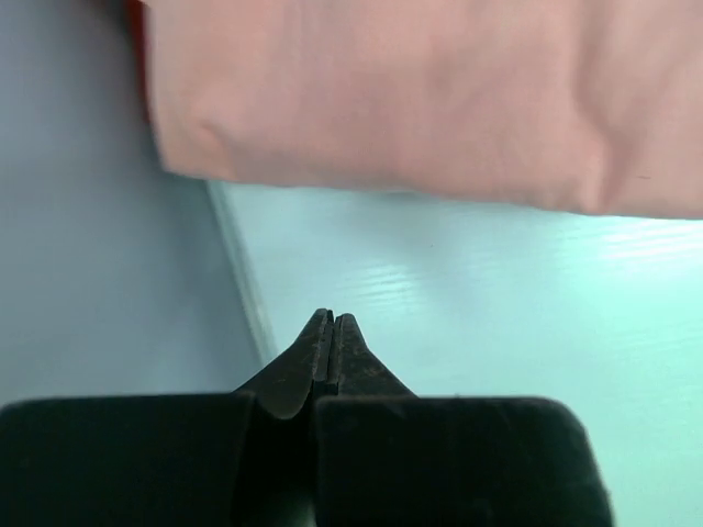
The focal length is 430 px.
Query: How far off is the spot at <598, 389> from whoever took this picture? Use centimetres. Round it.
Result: 24cm.
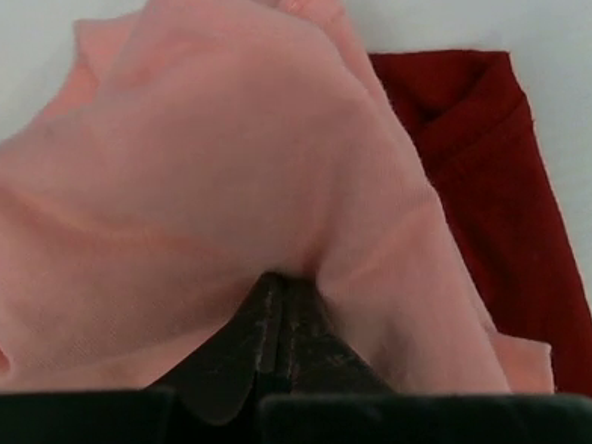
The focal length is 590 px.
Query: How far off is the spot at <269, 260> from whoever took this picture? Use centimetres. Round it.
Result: 15cm.
